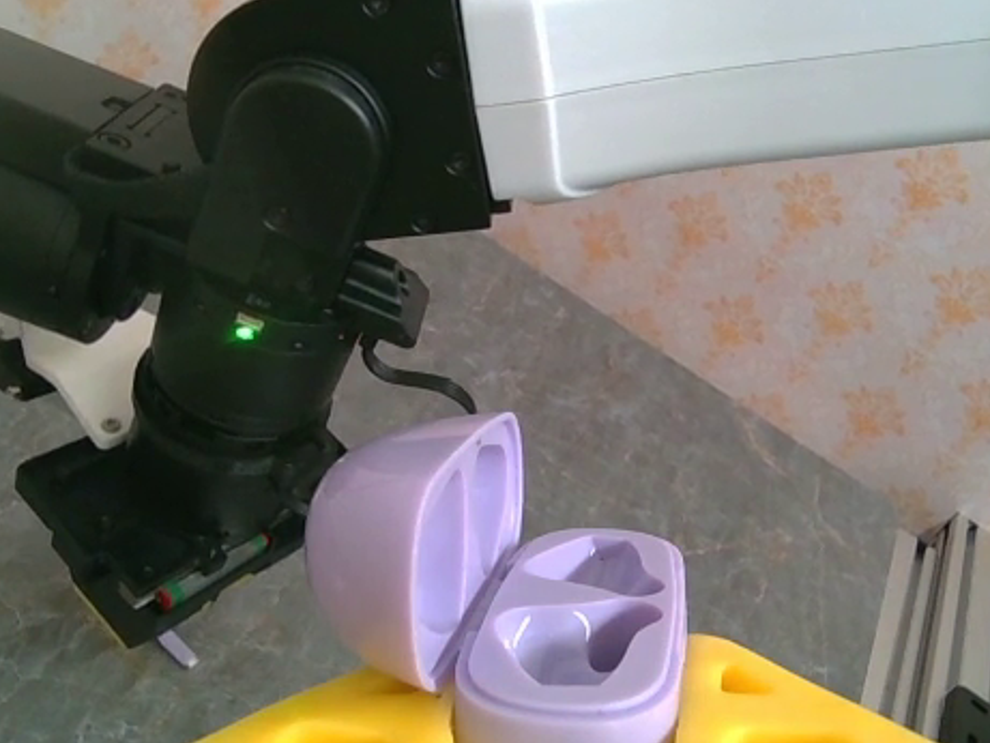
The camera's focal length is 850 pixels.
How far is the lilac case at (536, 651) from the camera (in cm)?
7.8
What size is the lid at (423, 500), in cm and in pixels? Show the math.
Actual span ≈ 2.6 cm
Edge pixels: (351, 646), (465, 418)
Apparent span = √((465 − 351)² + (646 − 418)²) = 255 px
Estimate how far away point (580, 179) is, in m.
0.201
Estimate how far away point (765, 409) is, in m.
0.763
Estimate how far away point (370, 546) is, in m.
0.072
